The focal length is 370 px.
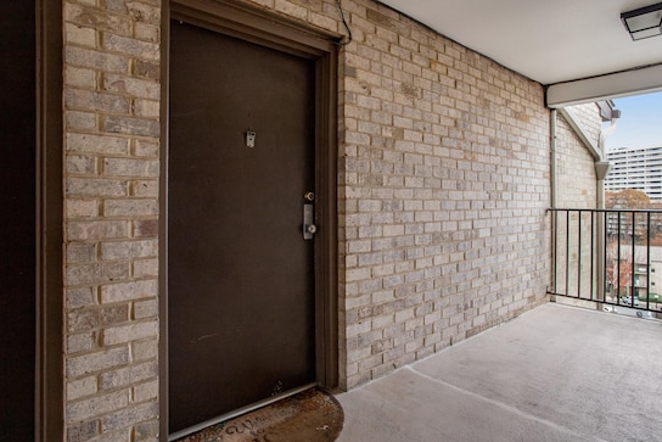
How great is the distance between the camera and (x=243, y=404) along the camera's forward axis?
6.82 feet

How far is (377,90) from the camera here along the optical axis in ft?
7.95

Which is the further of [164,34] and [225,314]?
[225,314]

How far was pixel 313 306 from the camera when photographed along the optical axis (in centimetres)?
238

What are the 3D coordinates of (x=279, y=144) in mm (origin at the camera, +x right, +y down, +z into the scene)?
(-302, -456, 2202)

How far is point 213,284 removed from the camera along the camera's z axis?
77.0 inches

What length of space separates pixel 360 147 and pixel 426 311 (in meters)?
1.36

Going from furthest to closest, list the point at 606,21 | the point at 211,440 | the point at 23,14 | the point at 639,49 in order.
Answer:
the point at 639,49 > the point at 606,21 > the point at 211,440 > the point at 23,14

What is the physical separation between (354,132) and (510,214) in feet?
7.39

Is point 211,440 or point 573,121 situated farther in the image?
point 573,121

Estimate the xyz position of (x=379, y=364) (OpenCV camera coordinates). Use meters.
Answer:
(0.33, 0.97, 2.45)

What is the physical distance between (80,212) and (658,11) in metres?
3.61

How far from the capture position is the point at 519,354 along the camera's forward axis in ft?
9.07

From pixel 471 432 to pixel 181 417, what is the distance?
1461mm

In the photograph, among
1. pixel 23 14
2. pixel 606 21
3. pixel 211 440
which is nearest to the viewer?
pixel 23 14

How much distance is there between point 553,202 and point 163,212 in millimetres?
4321

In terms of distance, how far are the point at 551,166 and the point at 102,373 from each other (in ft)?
15.4

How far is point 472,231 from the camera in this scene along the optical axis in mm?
3198

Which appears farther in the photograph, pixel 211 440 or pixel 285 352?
pixel 285 352

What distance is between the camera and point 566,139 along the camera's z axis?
4651mm

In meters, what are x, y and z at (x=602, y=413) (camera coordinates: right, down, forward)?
(1.52, 1.07, 1.94)

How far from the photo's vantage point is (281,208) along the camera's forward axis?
2.22 m

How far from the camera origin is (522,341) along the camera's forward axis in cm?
304
